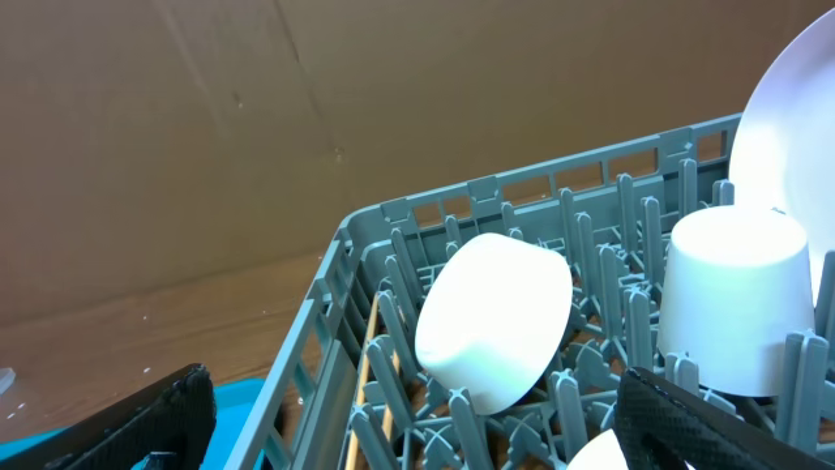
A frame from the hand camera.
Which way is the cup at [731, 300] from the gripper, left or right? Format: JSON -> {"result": "right"}
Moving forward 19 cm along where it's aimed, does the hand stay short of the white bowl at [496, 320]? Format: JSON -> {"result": false}
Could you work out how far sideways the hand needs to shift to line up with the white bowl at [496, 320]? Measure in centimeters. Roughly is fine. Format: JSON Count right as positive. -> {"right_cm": 4}
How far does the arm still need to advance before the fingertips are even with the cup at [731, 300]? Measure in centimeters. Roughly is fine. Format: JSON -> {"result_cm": 11}
